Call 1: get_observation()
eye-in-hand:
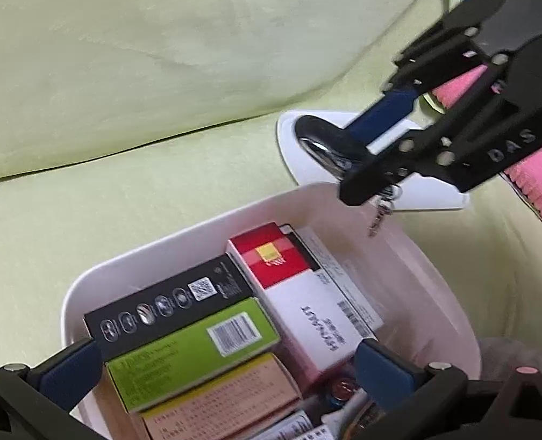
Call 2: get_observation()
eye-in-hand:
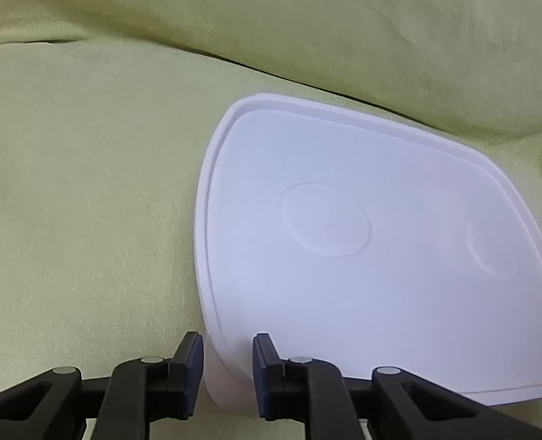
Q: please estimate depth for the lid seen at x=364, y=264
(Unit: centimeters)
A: around 21.1 centimetres
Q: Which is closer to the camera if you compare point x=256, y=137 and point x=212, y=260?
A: point x=212, y=260
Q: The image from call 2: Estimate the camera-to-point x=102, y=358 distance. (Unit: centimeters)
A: around 25.6 centimetres
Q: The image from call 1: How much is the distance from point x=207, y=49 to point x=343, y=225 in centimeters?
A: around 29.2 centimetres
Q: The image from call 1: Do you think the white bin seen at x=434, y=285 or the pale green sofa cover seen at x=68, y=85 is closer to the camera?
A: the white bin
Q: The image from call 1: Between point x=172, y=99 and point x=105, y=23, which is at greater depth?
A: point x=172, y=99
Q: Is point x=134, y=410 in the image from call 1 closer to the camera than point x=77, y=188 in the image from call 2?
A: yes
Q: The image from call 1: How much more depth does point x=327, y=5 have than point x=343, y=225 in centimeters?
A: around 14.5 centimetres
